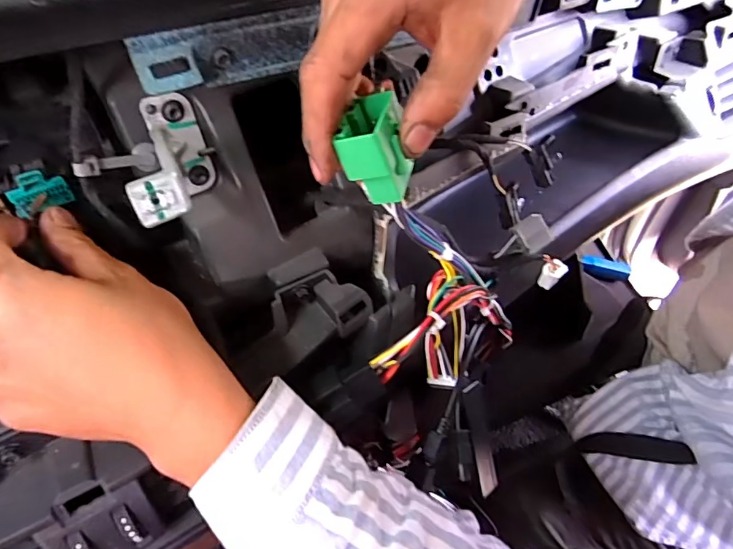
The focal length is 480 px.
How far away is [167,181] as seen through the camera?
0.221 m

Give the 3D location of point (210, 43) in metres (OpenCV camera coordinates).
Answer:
(-0.079, -0.117, 0.243)

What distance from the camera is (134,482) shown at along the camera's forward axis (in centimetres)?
24.3

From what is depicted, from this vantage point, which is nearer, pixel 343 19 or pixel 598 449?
pixel 343 19

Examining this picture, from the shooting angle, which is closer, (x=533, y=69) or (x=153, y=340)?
(x=153, y=340)

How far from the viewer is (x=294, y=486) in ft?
0.693

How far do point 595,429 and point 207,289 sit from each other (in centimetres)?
44.9

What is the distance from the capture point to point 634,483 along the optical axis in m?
0.482

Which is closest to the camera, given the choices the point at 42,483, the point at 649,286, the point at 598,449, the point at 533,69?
the point at 42,483

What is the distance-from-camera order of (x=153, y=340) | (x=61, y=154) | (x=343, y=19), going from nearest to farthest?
(x=343, y=19), (x=153, y=340), (x=61, y=154)

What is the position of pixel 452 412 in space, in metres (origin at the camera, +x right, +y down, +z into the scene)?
(0.053, 0.084, 0.294)

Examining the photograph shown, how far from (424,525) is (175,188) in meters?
0.201

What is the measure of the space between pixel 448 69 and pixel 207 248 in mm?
162

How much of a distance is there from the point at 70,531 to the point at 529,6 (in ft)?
1.393

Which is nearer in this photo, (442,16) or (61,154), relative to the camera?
(442,16)

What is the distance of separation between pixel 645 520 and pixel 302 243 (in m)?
0.444

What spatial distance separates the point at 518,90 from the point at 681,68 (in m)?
0.183

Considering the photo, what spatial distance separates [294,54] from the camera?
0.270 meters

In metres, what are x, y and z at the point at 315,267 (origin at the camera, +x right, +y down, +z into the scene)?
(-0.031, -0.004, 0.295)

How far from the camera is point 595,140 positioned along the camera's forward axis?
440 millimetres

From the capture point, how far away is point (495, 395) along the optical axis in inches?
24.37

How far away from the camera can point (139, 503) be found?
247mm

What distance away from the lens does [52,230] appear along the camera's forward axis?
0.806 ft
